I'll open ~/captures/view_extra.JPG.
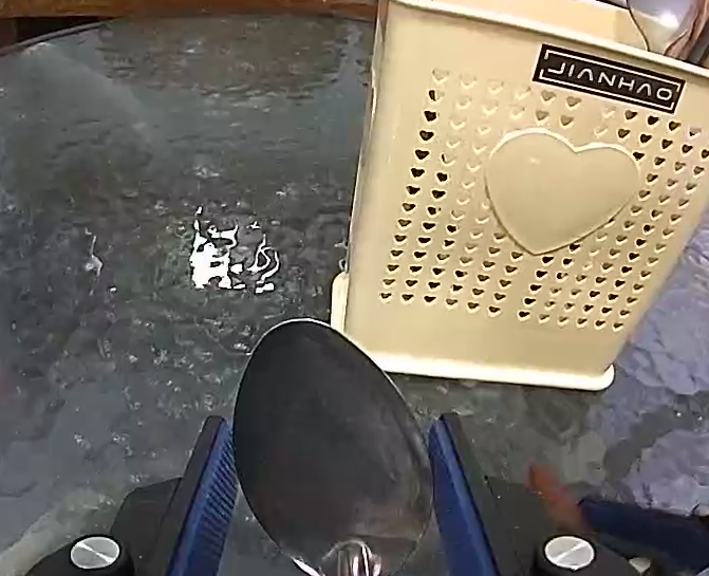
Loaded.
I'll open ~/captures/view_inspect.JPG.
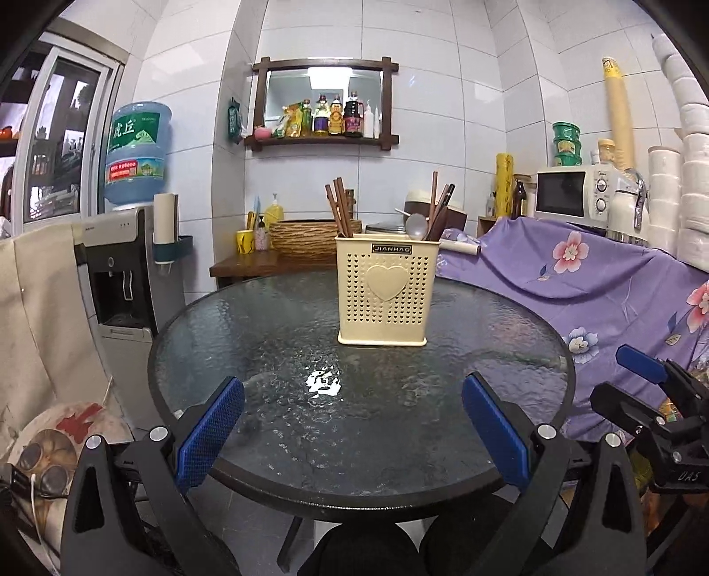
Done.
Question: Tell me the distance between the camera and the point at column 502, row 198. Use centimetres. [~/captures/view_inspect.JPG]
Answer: The point at column 502, row 198 has a depth from the camera of 120.1 centimeters.

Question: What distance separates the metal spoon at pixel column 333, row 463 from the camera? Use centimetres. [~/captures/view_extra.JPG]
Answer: By my estimate, the metal spoon at pixel column 333, row 463 is 12.6 centimeters from the camera.

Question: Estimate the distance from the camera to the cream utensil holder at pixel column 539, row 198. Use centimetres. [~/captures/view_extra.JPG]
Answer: The cream utensil holder at pixel column 539, row 198 sits 21.8 centimeters from the camera.

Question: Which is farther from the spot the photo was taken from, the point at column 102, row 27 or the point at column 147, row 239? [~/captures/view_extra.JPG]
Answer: Seen from the camera, of the point at column 102, row 27 and the point at column 147, row 239 the further one is the point at column 102, row 27.

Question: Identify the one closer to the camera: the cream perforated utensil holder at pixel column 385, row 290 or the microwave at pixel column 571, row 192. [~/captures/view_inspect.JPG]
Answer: For the cream perforated utensil holder at pixel column 385, row 290 versus the microwave at pixel column 571, row 192, closer to the camera is the cream perforated utensil holder.

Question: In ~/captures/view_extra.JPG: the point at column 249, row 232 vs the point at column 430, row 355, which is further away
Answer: Of the point at column 249, row 232 and the point at column 430, row 355, the more distant from the viewpoint is the point at column 249, row 232.

